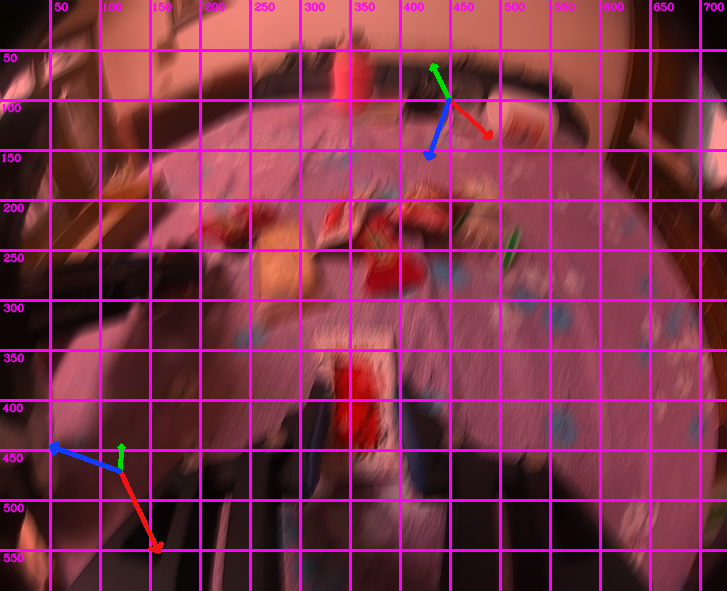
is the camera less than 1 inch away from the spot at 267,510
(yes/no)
no
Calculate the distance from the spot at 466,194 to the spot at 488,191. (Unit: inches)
0.9
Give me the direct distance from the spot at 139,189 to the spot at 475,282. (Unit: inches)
15.4
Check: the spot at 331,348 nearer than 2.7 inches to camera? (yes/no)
no
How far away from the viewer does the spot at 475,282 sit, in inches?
6.5
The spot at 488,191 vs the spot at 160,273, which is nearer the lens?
spot at 160,273
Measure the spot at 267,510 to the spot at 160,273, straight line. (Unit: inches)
4.7
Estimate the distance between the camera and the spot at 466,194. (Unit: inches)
8.7
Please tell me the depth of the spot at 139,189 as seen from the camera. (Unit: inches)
9.8
